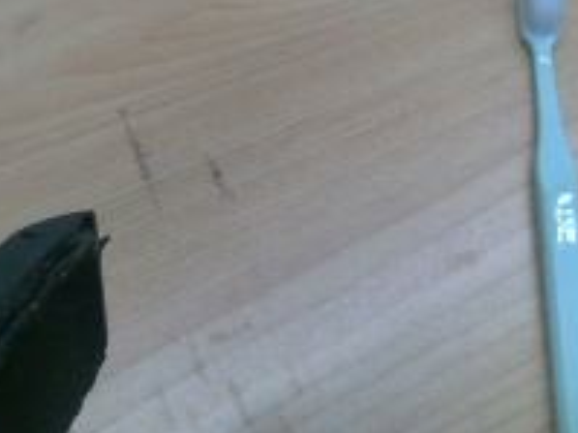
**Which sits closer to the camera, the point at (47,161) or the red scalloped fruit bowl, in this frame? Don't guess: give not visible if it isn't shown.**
not visible

